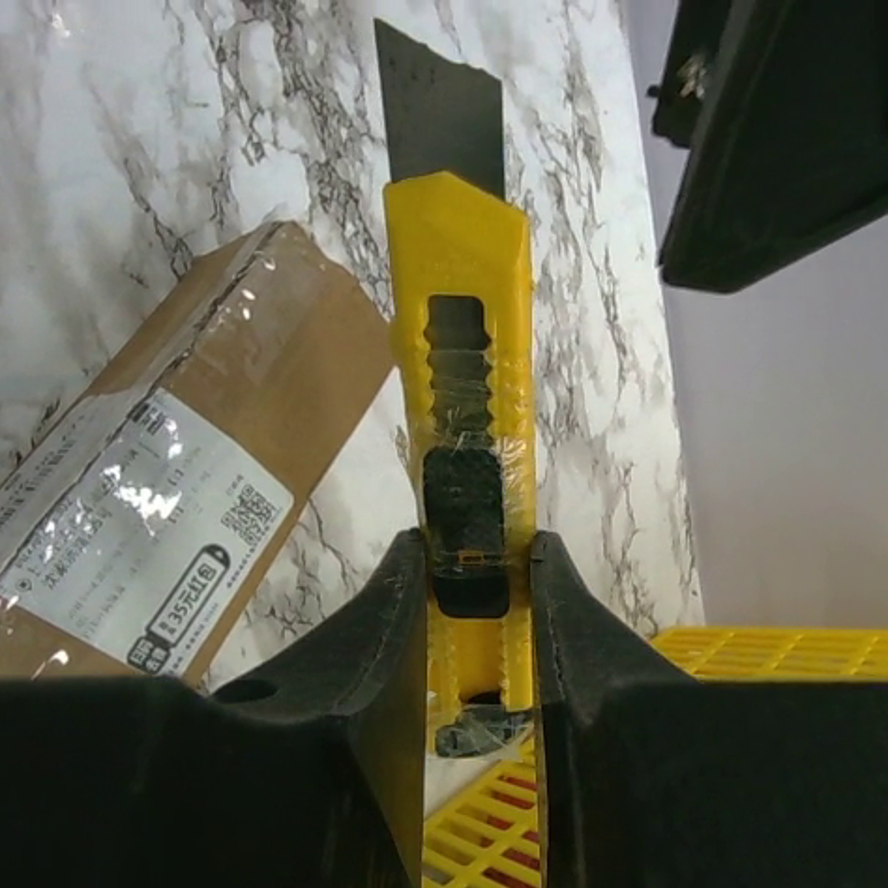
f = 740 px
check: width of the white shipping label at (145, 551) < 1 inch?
No

